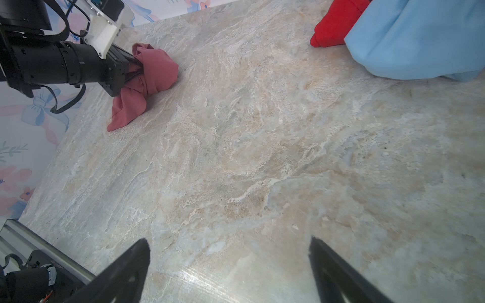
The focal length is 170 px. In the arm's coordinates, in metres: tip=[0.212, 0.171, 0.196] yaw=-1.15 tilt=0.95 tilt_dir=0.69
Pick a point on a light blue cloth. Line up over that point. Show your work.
Light blue cloth: pixel (410, 39)
Where the gripper would land: (273, 238)
Error right in the image ≈ 0.209 m
Error up in the image ≈ 0.224 m
Image right, in the arm's axes = (cos(yaw), sin(yaw)) = (cos(-1.15), sin(-1.15)) = (0.408, -0.913)
Image up, in the arm's axes = (-sin(yaw), cos(yaw)) = (0.913, 0.408)
Move = error right × image right + error up × image up = 0.209 × (0.408, -0.913) + 0.224 × (0.913, 0.408) = (0.290, -0.099) m
Goal = tip + move = (0.212, 0.171) + (0.290, -0.099) = (0.502, 0.072) m
Distance to move = √(0.290² + (-0.099)²) = 0.306 m
Lined up before moving (within 0.02 m)? 0.306 ≥ 0.02, so no
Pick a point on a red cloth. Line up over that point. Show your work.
Red cloth: pixel (157, 79)
Where the gripper would land: (273, 238)
Error right in the image ≈ -0.240 m
Error up in the image ≈ 0.331 m
Image right, in the arm's axes = (cos(yaw), sin(yaw)) = (cos(-1.15), sin(-1.15)) = (0.408, -0.913)
Image up, in the arm's axes = (-sin(yaw), cos(yaw)) = (0.913, 0.408)
Move = error right × image right + error up × image up = -0.240 × (0.408, -0.913) + 0.331 × (0.913, 0.408) = (0.204, 0.354) m
Goal = tip + move = (0.212, 0.171) + (0.204, 0.354) = (0.416, 0.525) m
Distance to move = √(0.204² + 0.354²) = 0.409 m
Lined up before moving (within 0.02 m)? 0.409 ≥ 0.02, so no
